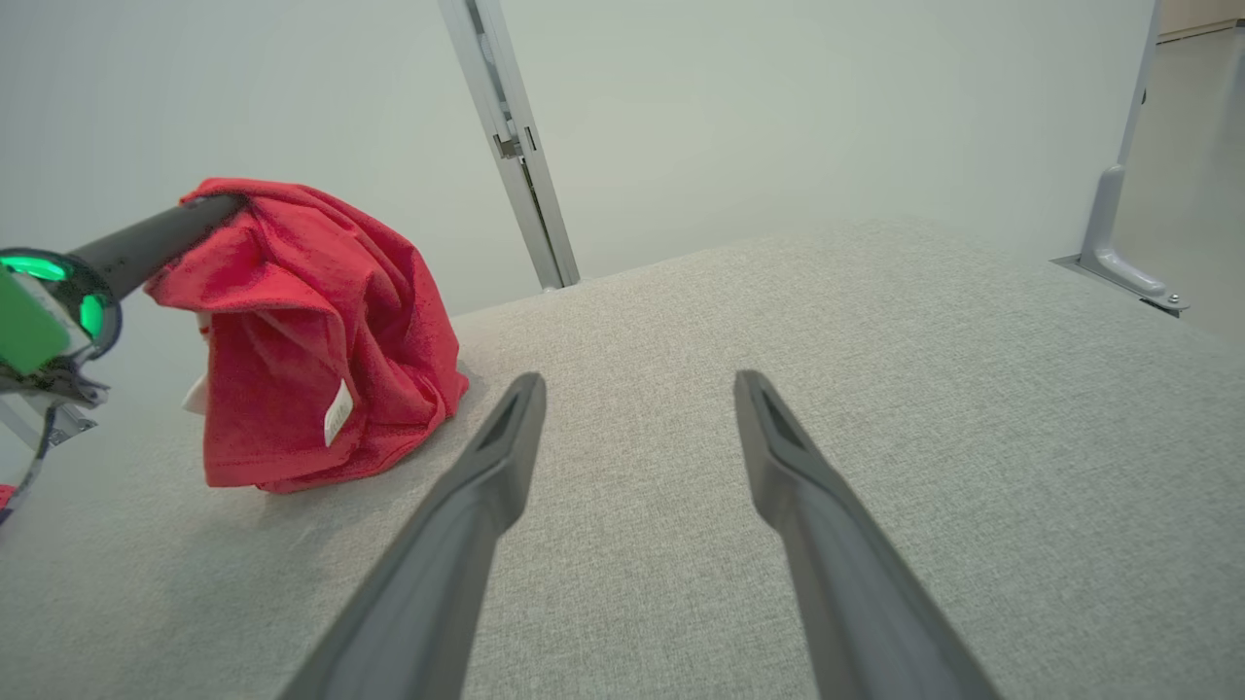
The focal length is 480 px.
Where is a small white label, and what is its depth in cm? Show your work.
Position in the image: (343, 404)
Edge pixels: (325, 440), (348, 391)
Span in pixels = sqrt((348 - 325)^2 + (440 - 391)^2) = 54 px
True span ≈ 3.0 cm
Distance from the camera = focal length * true span / span in pixels = 480 * 3.0 / 54 = 26.7 cm
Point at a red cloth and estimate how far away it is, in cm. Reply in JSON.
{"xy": [313, 285], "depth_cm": 25.0}
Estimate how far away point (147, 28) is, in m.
0.623
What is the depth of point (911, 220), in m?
0.486
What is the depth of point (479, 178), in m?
0.766
